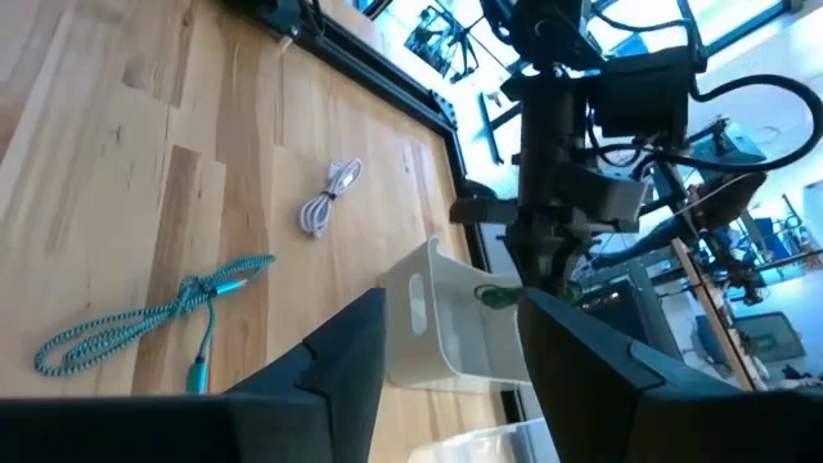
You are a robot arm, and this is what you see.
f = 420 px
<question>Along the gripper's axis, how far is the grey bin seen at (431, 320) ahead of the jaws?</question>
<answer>around 0.220 m</answer>
